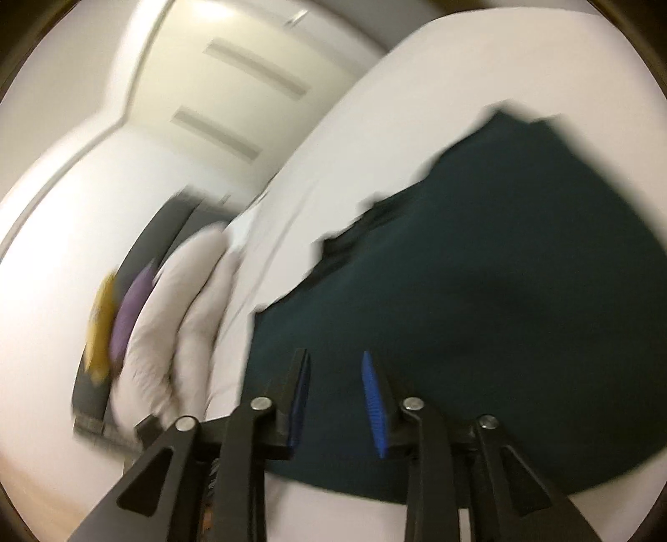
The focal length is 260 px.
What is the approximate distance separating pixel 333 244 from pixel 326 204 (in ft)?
0.532

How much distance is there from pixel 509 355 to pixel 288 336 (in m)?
0.263

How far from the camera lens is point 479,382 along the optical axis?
11.6 cm

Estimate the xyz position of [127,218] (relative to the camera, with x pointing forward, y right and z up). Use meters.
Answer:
(1.504, -1.666, 0.550)

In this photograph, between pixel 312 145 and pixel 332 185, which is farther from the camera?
pixel 312 145

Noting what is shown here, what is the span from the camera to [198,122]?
1.807 metres

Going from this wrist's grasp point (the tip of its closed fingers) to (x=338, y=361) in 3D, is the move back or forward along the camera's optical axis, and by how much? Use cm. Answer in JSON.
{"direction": "forward", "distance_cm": 8.7}

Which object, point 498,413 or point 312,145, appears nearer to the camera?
point 498,413

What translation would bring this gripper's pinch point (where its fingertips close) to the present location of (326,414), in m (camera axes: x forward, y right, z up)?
(0.074, -0.009, -0.074)

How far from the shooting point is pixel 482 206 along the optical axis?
6.02 inches

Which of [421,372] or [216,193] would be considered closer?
[421,372]

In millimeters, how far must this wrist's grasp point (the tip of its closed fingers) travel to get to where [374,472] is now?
96

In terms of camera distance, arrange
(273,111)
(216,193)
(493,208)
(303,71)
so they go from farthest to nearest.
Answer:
(216,193), (273,111), (303,71), (493,208)

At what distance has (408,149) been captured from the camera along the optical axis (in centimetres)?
30.6

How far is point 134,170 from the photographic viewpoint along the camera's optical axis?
1.637 meters

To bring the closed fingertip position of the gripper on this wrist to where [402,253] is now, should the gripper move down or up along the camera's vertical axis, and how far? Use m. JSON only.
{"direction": "up", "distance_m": 0.064}

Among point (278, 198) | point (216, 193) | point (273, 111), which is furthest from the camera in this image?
point (216, 193)

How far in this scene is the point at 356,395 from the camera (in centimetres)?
18.8

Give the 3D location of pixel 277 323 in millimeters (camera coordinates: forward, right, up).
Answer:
(372, -85, -54)

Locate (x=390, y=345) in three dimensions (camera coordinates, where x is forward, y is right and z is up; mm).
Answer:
(176, 40, -42)

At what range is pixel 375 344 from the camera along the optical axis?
0.189 metres

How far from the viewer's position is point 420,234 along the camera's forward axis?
19.3 centimetres

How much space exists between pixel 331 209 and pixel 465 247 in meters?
0.318

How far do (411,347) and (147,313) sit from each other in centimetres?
82.4

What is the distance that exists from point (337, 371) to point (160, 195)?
236.4 cm

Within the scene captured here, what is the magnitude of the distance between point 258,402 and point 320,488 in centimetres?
16.5

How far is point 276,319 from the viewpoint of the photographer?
0.380 metres
